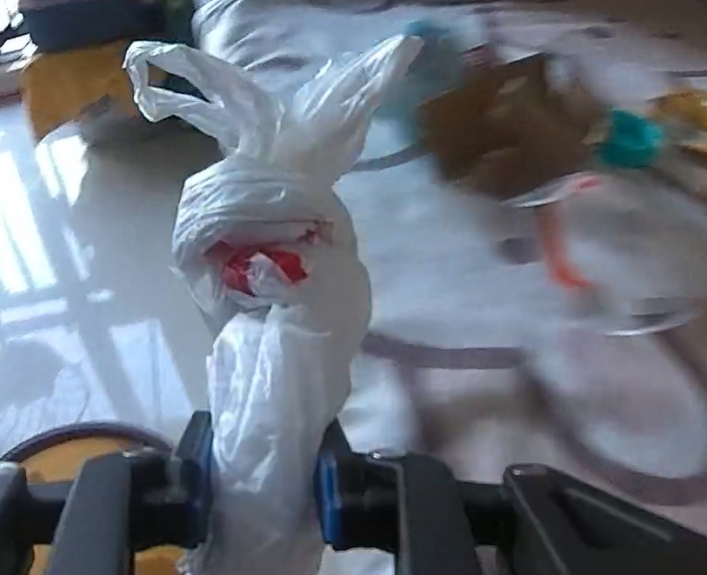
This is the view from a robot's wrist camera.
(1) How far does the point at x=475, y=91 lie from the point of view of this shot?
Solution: 32.6 cm
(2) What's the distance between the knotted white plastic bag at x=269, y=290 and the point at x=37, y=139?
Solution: 152.5 cm
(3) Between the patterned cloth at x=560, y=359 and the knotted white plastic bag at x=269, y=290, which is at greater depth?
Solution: the patterned cloth
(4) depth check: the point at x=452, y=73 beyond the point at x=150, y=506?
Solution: yes
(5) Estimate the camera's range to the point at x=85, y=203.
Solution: 137.0 cm
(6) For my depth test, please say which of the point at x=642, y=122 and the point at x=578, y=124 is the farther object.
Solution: the point at x=642, y=122
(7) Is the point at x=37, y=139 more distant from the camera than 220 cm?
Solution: no
